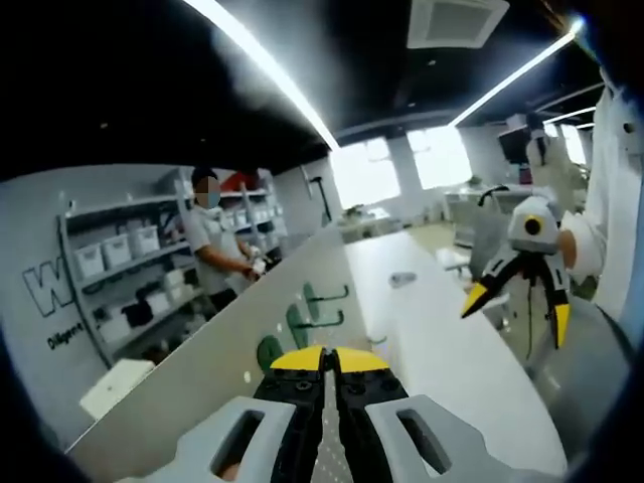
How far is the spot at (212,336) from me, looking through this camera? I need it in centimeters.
8.4cm
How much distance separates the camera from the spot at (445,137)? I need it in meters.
4.471m
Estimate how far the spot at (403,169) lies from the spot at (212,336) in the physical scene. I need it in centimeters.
551.3cm
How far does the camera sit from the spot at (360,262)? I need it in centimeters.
140.6cm
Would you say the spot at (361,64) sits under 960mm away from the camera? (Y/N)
N
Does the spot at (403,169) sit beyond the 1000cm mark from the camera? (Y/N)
N
